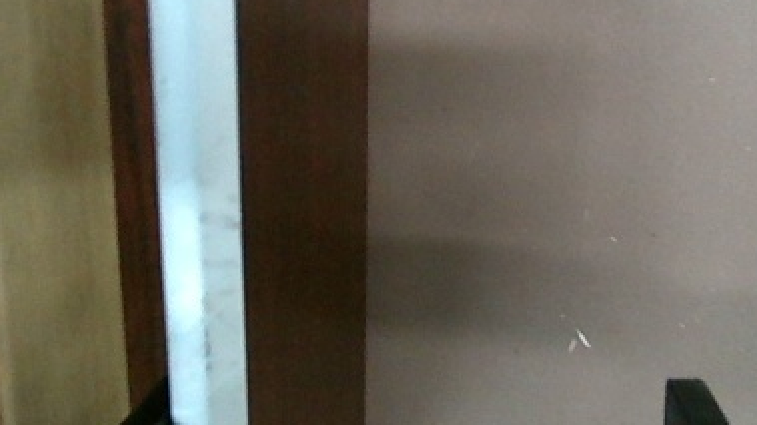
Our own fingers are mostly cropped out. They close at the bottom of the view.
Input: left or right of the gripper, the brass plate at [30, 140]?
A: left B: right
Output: A
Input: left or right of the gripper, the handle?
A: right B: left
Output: B
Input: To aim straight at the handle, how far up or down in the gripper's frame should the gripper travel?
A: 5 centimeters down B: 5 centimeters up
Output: B
